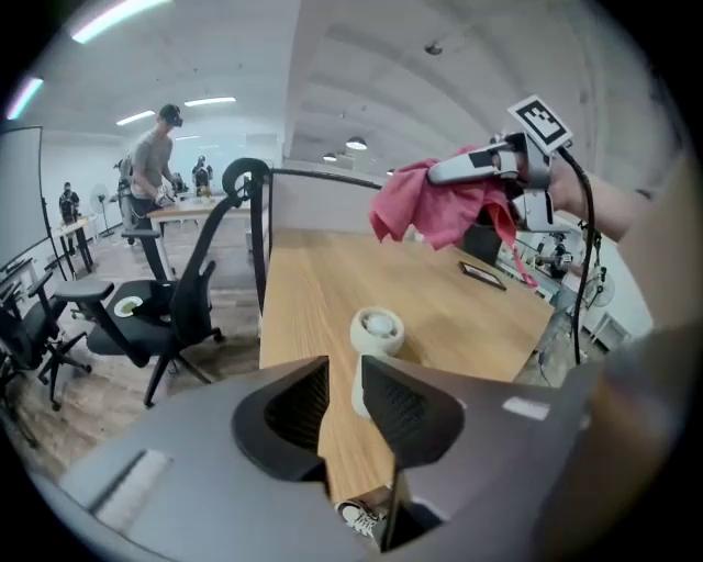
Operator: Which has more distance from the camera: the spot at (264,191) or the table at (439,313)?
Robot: the spot at (264,191)
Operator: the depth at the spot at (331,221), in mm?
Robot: approximately 770 millimetres
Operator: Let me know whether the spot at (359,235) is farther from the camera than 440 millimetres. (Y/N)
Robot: Y
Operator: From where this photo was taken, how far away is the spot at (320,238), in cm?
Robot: approximately 64.4 centimetres
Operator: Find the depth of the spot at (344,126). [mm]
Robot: approximately 4264 millimetres
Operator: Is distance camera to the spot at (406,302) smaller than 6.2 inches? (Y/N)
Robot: N
